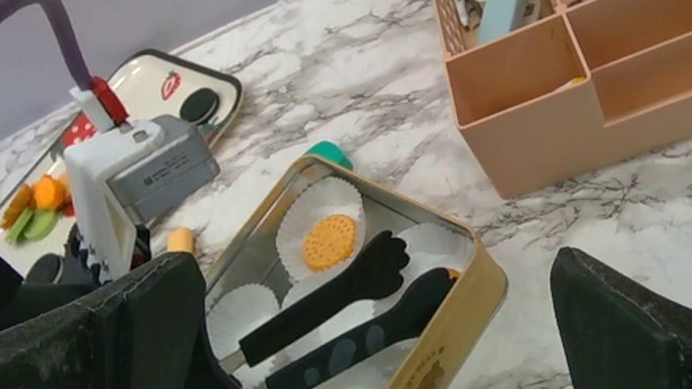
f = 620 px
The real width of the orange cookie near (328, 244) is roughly 45 millimetres.
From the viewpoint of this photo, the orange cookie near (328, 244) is 466 millimetres away.
